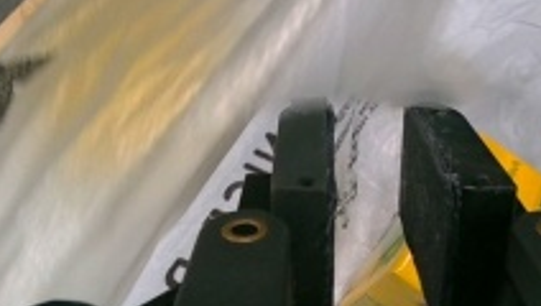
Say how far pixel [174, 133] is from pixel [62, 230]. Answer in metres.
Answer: Roughly 0.074 metres in a straight line.
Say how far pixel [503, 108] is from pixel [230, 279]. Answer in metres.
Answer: Roughly 0.299 metres in a straight line.
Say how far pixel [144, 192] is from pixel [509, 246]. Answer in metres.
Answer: Roughly 0.242 metres in a straight line.
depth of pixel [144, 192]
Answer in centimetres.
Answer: About 29.3 centimetres.
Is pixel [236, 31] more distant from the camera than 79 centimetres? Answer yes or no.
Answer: No.
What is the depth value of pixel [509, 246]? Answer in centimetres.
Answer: Roughly 7.1 centimetres from the viewpoint.
